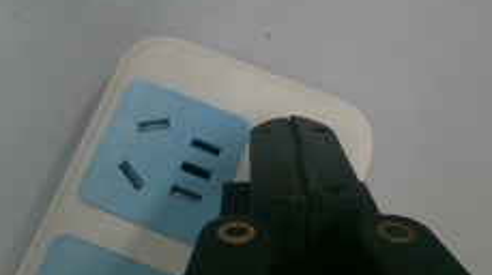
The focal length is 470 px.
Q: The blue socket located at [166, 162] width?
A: 3.1 cm
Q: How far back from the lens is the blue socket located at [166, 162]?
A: 11.5 cm
